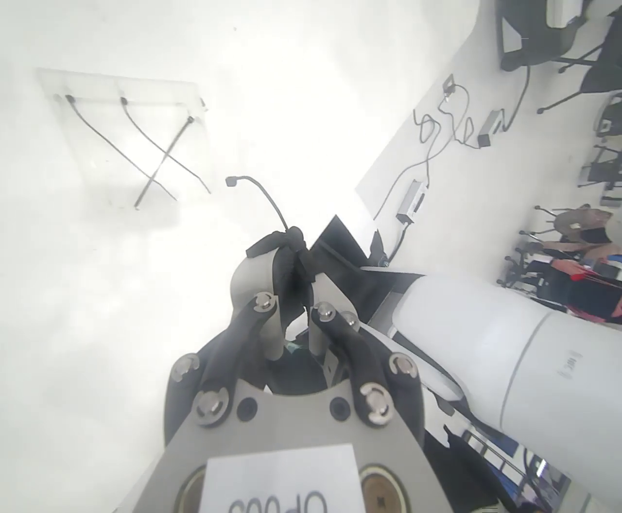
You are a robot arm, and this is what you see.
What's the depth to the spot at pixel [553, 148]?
~2819 millimeters

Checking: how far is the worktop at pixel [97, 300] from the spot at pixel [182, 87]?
~220 millimeters

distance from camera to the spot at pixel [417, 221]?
~1659 millimeters

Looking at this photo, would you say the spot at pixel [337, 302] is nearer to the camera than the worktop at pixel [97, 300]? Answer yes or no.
Yes

